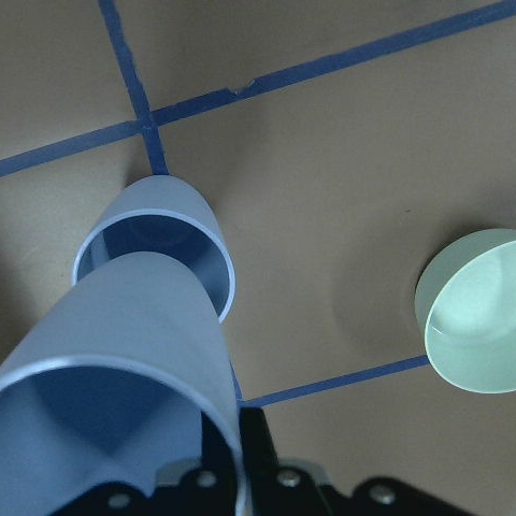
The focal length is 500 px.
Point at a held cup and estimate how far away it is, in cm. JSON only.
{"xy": [108, 397], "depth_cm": 21.1}
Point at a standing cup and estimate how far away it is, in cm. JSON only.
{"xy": [161, 242], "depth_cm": 32.9}
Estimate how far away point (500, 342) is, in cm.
37.6
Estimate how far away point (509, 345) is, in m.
0.37
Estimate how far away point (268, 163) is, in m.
0.32
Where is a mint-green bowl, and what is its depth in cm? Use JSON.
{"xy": [484, 323], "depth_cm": 37.6}
